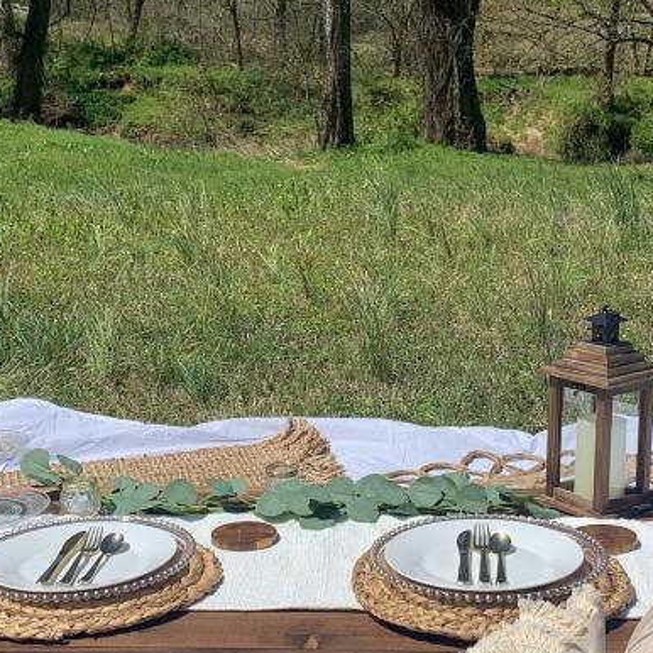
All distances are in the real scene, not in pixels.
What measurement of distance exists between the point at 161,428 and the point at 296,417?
0.44 metres

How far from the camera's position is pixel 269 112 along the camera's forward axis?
19221 mm

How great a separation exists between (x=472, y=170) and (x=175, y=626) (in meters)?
9.60

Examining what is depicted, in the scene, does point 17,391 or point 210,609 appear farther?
point 17,391

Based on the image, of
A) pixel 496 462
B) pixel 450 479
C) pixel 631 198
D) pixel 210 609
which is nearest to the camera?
pixel 210 609

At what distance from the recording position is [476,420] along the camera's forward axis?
4212mm

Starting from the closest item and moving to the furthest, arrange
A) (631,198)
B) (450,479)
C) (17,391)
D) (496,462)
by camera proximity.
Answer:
(450,479)
(496,462)
(17,391)
(631,198)

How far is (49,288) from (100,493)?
300 cm

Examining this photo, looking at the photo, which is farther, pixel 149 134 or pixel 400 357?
pixel 149 134

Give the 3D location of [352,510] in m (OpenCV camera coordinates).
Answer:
(0.05, 0.34, 2.44)

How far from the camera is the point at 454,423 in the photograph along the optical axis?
4189 millimetres

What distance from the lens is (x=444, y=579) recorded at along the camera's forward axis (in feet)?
6.66

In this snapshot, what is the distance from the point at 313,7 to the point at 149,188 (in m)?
13.3

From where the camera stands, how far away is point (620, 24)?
55.1 feet

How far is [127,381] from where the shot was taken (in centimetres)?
453

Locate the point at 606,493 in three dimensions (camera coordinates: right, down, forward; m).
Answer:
(0.54, 0.32, 2.51)

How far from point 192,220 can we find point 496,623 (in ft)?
16.9

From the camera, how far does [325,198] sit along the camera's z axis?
802cm

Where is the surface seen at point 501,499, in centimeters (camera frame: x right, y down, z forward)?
(33, 33, 245)

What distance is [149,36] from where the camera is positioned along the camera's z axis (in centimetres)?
2271

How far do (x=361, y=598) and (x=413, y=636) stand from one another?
116 mm

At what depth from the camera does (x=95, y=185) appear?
28.5ft
